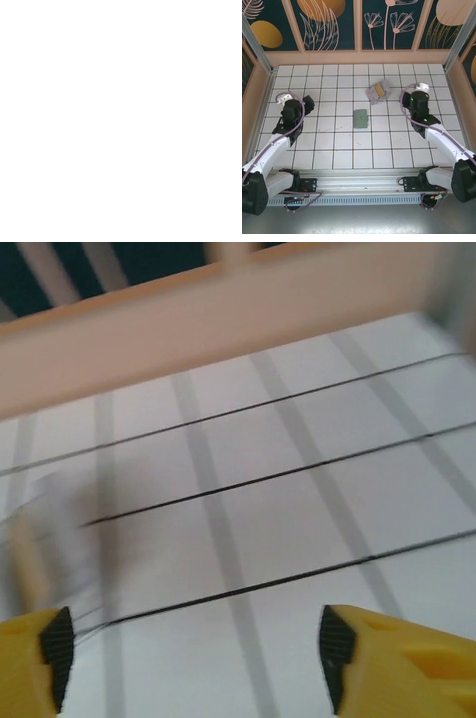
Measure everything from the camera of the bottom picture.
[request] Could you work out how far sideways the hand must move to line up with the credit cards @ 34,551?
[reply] 11.5 cm left.
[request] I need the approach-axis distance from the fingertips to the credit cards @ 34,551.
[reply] Around 16.6 cm.
